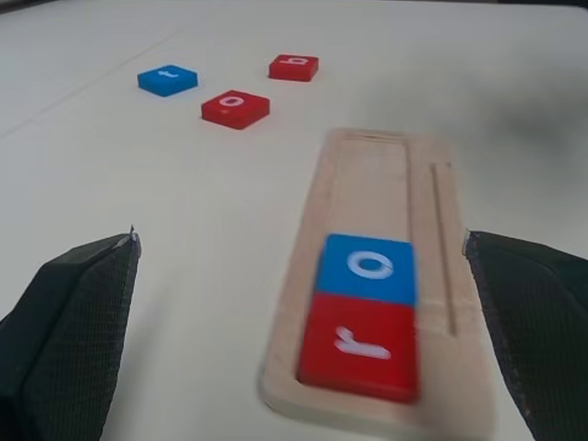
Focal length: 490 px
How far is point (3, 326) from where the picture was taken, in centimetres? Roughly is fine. It's 6 centimetres away.
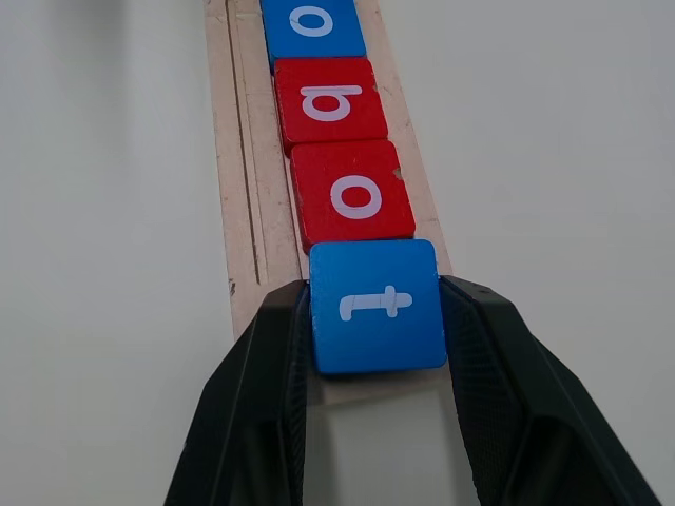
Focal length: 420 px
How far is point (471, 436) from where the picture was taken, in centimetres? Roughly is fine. It's 8 centimetres away.
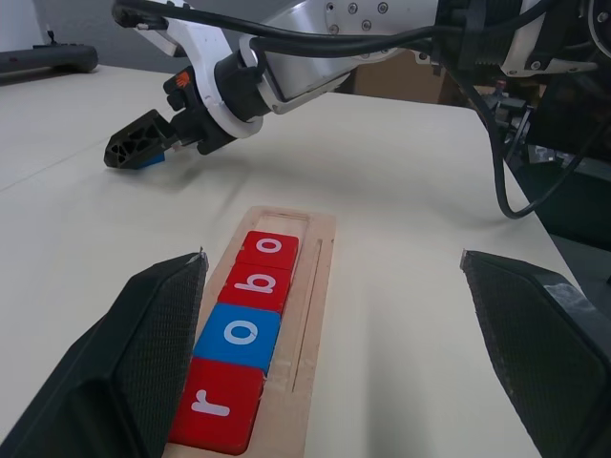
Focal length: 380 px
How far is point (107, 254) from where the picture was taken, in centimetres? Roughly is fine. It's 22 centimetres away.
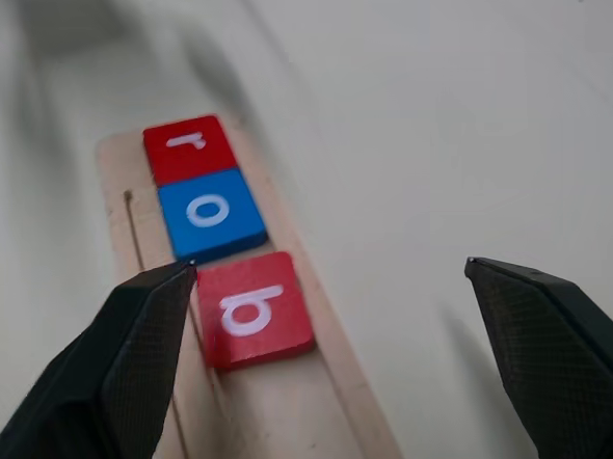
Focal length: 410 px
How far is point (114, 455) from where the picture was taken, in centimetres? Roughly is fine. It's 6 centimetres away.
